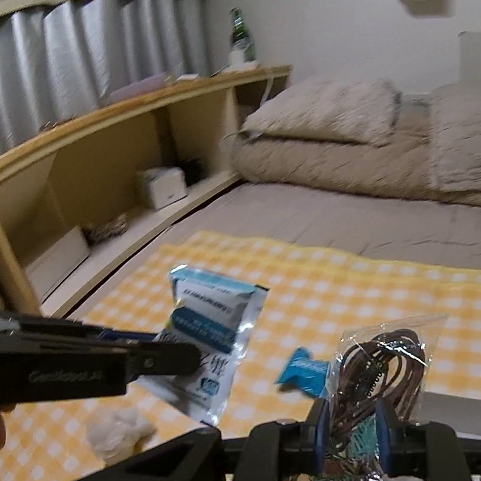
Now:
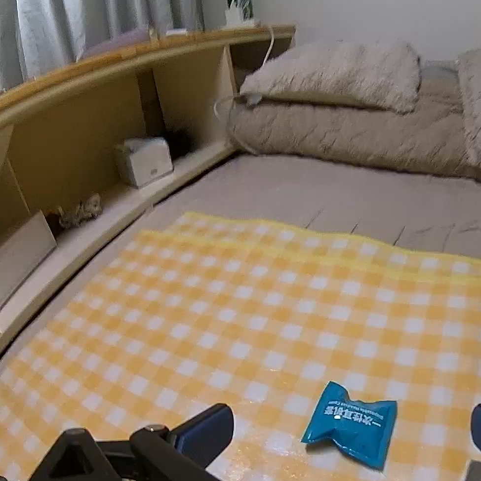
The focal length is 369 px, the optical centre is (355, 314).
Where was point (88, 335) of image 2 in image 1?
[121, 320]
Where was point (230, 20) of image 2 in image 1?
[233, 61]
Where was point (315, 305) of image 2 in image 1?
[294, 298]
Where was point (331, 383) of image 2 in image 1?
[299, 348]
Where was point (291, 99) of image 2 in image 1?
[285, 135]
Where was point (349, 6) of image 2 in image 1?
[338, 47]
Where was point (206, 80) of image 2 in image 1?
[214, 117]
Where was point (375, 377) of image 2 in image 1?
[332, 345]
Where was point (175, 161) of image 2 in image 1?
[188, 188]
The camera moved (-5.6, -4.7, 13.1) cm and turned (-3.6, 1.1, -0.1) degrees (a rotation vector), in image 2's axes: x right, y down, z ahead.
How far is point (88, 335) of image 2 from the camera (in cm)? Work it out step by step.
In image 1: (121, 320)
Lens distortion: too large to triangulate
Depth ≈ 35.3 cm
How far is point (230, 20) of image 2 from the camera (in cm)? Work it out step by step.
In image 1: (233, 61)
Lens distortion: too large to triangulate
Depth ≈ 71.1 cm
